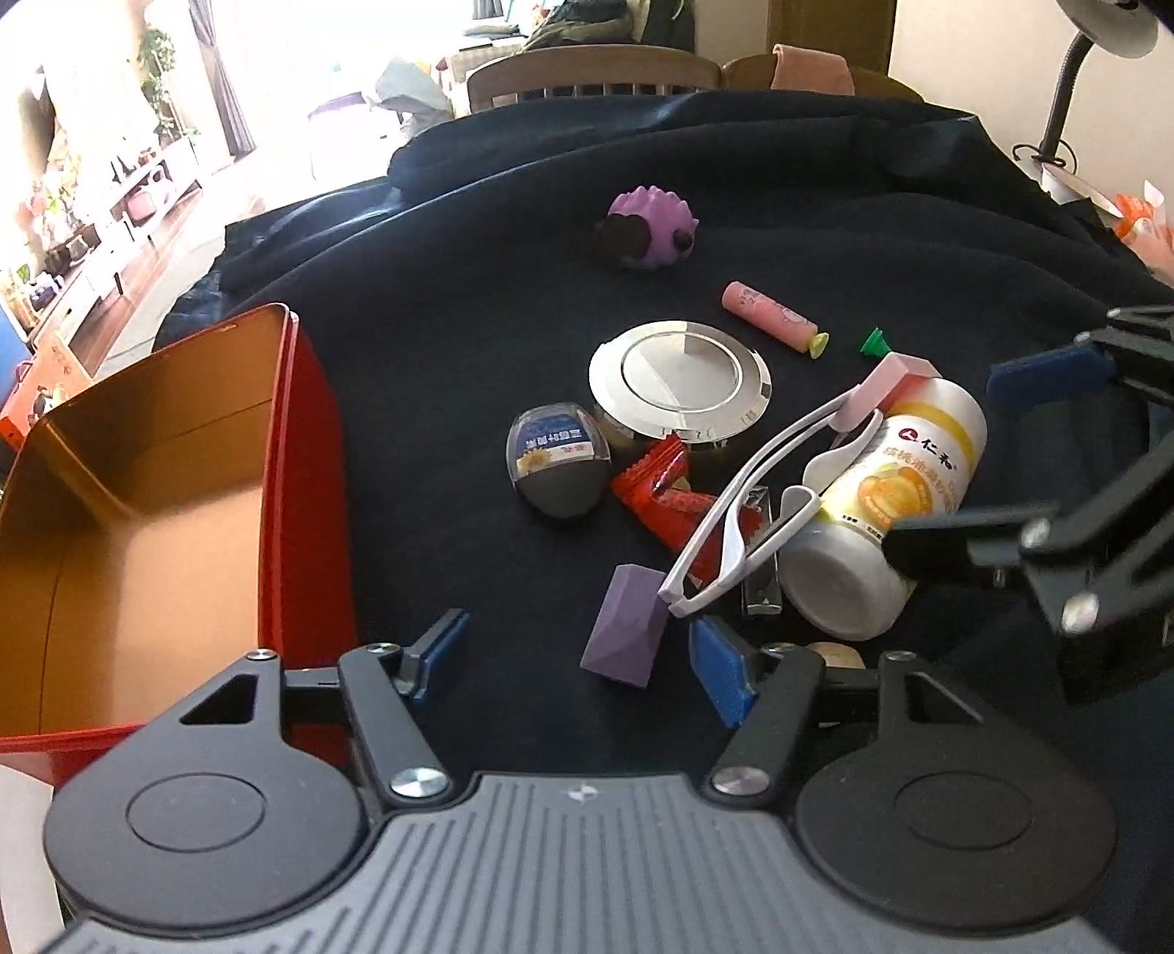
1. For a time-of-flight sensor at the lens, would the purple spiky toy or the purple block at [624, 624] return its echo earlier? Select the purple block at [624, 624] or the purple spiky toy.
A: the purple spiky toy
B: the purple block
B
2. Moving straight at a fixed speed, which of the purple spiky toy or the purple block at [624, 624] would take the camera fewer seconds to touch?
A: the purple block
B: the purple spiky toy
A
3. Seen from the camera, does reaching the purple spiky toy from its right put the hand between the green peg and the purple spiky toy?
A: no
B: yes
B
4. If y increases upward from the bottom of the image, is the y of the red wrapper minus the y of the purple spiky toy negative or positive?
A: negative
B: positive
A
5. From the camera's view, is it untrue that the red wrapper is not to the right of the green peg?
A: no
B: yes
A
